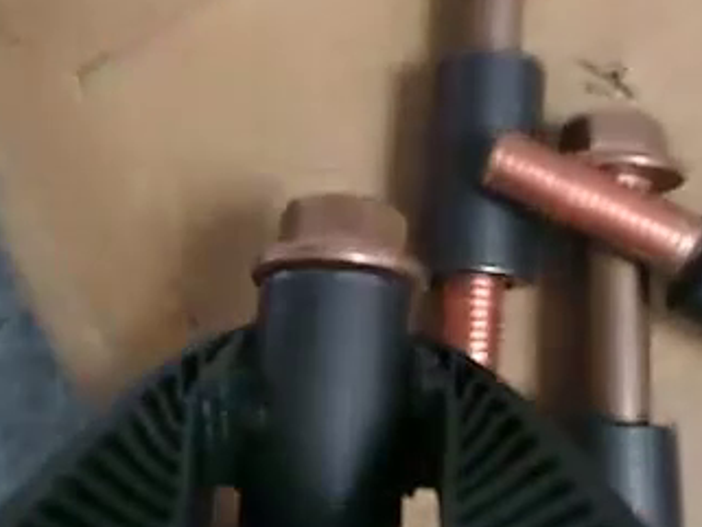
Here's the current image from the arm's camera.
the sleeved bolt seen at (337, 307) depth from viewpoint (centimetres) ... 11.3
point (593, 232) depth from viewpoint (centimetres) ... 13.5
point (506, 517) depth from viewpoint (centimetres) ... 9.5
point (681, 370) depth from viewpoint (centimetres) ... 14.7
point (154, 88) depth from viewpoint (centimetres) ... 17.4
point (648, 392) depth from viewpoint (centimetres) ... 13.6
